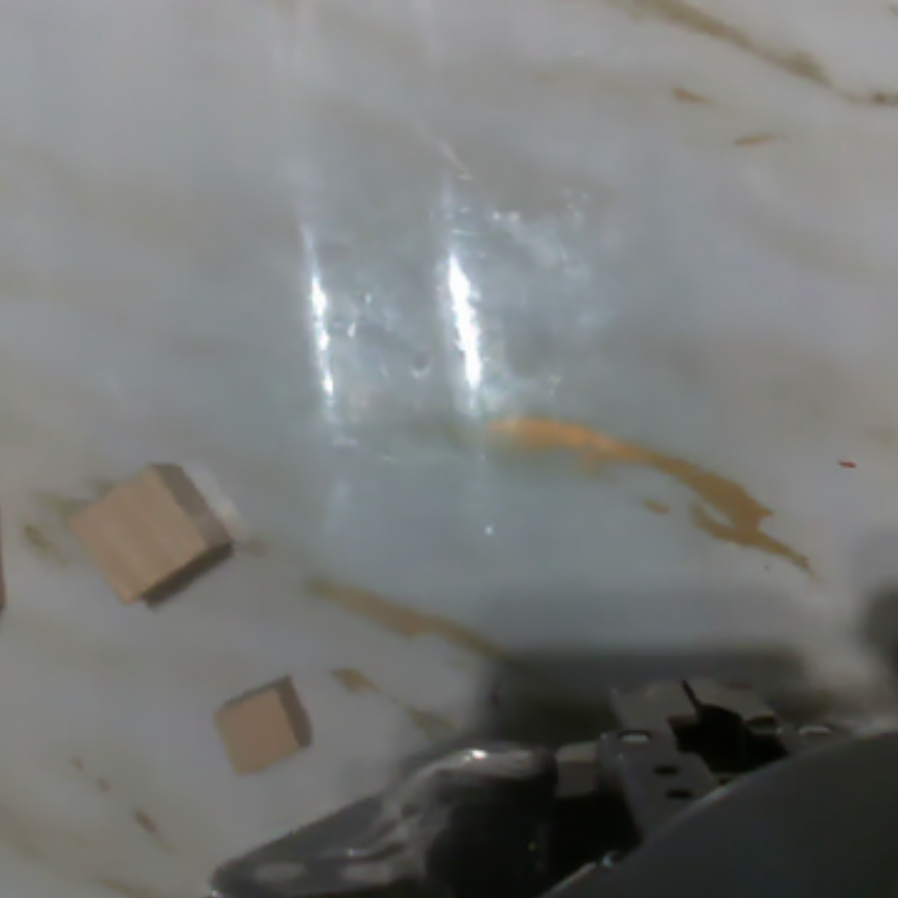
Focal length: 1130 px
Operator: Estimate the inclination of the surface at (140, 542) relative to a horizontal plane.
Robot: Approximately 3°
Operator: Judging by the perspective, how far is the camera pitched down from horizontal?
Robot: Approximately 88°
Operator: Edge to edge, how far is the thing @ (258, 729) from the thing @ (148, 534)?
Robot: Approximately 40 mm
